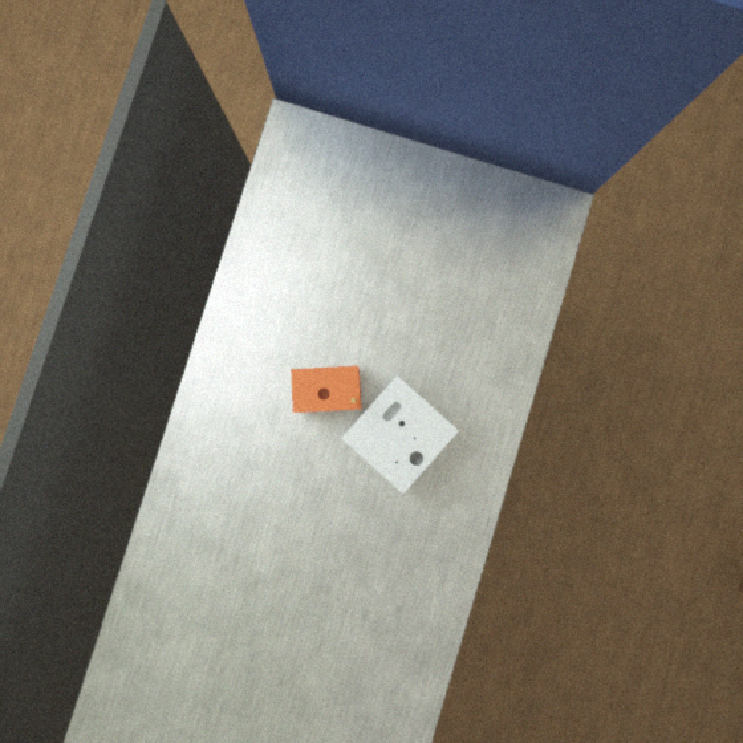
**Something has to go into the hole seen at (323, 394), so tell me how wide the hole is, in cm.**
2 centimeters

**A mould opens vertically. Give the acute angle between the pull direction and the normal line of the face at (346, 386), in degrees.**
0 deg

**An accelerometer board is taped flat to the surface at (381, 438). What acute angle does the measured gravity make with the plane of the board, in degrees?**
90 deg

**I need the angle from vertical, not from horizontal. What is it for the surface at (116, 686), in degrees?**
90 deg

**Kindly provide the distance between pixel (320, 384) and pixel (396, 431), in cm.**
14 centimeters

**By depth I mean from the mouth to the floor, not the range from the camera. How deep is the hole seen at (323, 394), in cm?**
2 centimeters

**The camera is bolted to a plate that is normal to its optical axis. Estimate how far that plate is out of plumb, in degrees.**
87 deg

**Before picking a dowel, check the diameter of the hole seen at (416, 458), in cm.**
2 centimeters

